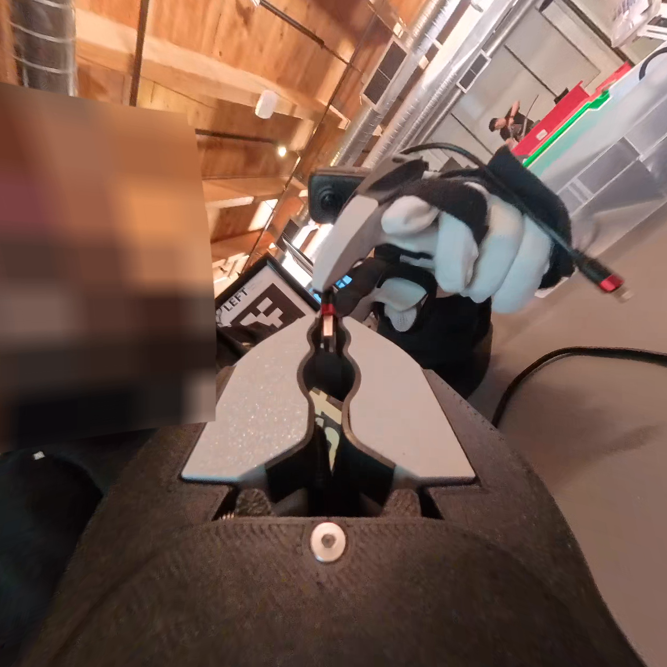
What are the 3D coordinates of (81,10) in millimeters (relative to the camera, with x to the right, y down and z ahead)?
(-1560, -1991, 1833)

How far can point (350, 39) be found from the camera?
12.934ft

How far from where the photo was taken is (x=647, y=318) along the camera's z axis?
0.196 meters

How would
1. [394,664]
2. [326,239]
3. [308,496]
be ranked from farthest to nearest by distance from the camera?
[308,496] → [326,239] → [394,664]

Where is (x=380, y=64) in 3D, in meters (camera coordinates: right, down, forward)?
(0.578, -3.370, 3.790)

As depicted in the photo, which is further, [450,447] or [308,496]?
[308,496]

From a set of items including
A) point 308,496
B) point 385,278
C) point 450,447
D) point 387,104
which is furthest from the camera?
point 387,104

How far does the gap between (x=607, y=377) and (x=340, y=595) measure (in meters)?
0.216

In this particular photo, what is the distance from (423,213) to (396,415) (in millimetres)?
108

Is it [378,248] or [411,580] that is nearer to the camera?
[411,580]

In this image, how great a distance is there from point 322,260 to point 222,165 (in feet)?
14.953

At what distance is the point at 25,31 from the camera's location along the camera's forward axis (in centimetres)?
125.5

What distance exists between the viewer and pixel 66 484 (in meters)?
0.251

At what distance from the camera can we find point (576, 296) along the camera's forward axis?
0.281m

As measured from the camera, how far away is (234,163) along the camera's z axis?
4.016 m

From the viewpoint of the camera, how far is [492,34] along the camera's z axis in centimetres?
503.4

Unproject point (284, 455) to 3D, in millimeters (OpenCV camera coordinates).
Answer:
(-12, 28, 67)

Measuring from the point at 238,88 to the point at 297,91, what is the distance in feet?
5.218

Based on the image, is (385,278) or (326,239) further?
(385,278)

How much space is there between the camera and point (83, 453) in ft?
0.866

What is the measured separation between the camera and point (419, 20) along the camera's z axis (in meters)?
3.565

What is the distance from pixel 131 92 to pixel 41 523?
286.3 cm
